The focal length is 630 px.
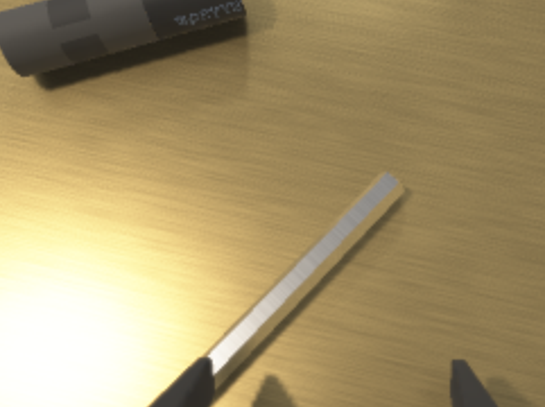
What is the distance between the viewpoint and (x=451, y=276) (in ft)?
0.506

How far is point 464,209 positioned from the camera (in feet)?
0.523

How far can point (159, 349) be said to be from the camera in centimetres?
16.0

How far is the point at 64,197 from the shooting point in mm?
178

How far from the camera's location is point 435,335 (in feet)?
0.493

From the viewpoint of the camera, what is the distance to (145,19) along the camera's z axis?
176 millimetres

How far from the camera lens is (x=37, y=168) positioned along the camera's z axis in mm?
182

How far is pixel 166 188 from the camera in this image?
6.87 inches

